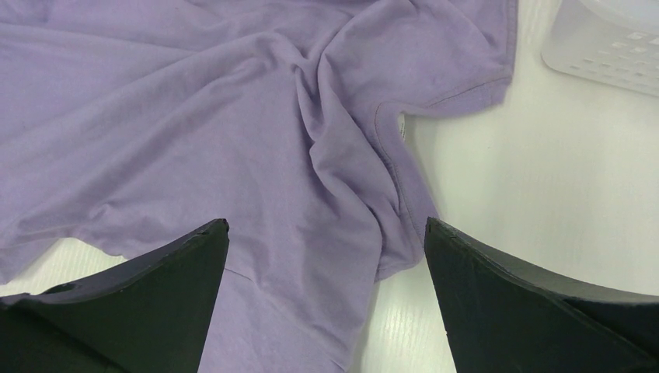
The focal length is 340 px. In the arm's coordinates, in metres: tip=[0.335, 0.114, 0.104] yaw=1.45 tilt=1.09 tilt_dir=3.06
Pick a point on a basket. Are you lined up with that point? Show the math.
Basket: pixel (606, 47)
Where the gripper would land if it went straight down: (337, 237)
Gap right in the picture: about 0.159 m
Gap up in the picture: about 0.103 m
Picture right, in the arm's axes = (cos(yaw), sin(yaw)) = (cos(1.45), sin(1.45)) = (0.121, 0.993)
Picture up, in the arm's axes = (-sin(yaw), cos(yaw)) = (-0.993, 0.121)
Move = gap right * picture right + gap up * picture up = 0.159 * (0.121, 0.993) + 0.103 * (-0.993, 0.121) = (-0.083, 0.170) m
Goal = tip + move = (0.335, 0.114) + (-0.083, 0.170) = (0.252, 0.284) m
Length of the move = sqrt((-0.083)^2 + 0.170^2) = 0.189 m
Lined up (within 0.02 m)? 0.189 >= 0.02, so no
